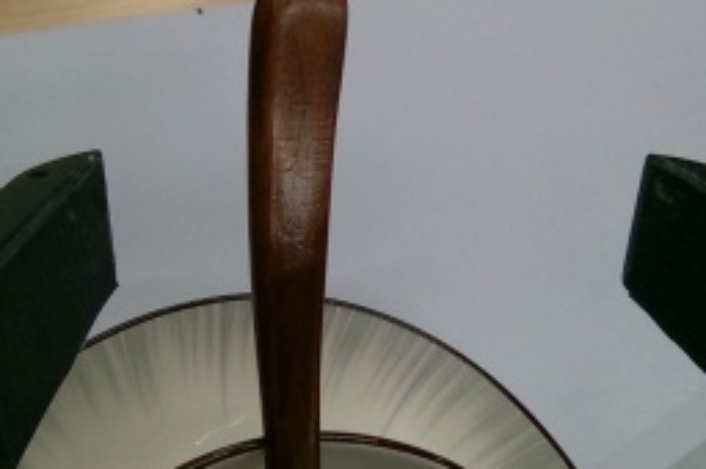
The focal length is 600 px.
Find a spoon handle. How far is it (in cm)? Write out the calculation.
Position in the image: (299, 15)
Endpoints: (253, 237), (328, 242)
Span in pixels = √((328 - 253)² + (242 - 237)²) = 75 px
Physical span ≈ 1.2 cm
Depth = focal length · physical span / span in pixels = 600 · 1.2 / 75 = 9.6 cm
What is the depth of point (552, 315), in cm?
22.0
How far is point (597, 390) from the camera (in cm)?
21.0
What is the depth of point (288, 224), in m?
0.097
